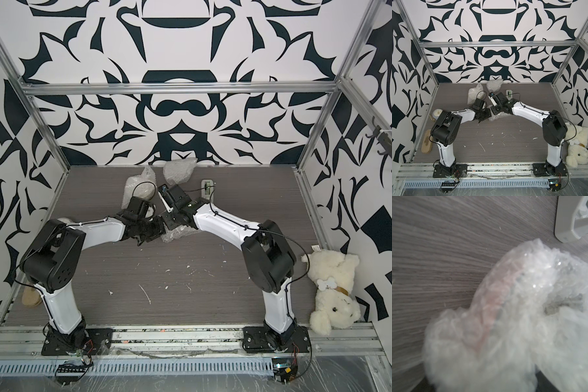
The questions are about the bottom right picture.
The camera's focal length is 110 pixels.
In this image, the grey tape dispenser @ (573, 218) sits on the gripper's right.
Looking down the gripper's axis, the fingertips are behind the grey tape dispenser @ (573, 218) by 12 centimeters.
